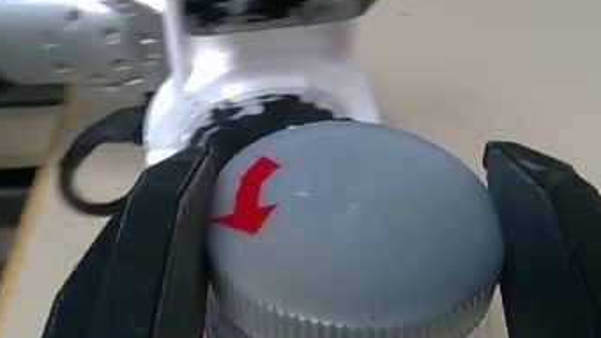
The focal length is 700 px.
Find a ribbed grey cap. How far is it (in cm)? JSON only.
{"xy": [357, 245], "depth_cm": 10.2}
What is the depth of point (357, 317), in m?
0.095
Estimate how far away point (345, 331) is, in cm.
9.4
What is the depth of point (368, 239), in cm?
10.2
